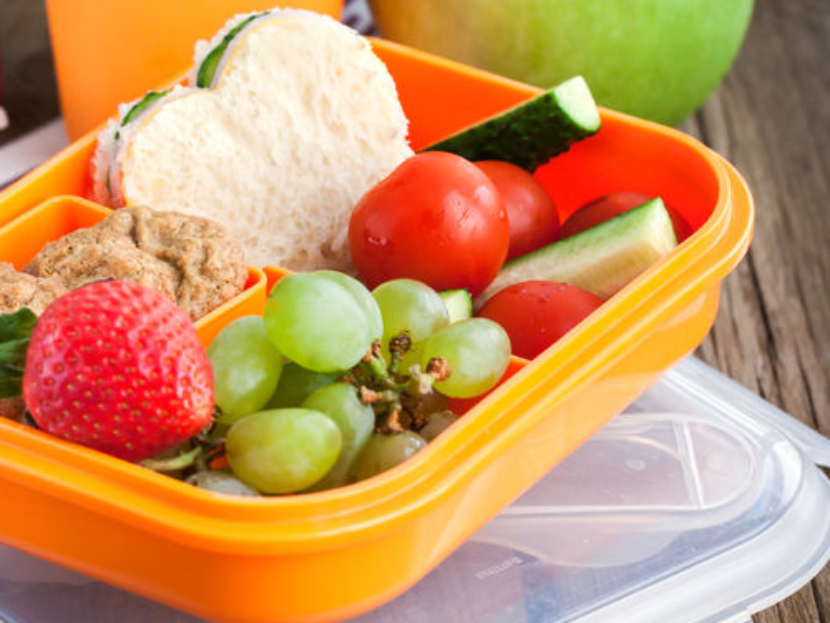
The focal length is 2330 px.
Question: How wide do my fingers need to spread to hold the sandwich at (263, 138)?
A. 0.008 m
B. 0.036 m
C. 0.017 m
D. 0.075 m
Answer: D.

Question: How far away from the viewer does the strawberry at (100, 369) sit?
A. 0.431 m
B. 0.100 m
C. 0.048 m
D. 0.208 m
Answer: A.

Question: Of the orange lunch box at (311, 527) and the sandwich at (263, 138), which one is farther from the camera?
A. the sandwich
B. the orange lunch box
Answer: A.

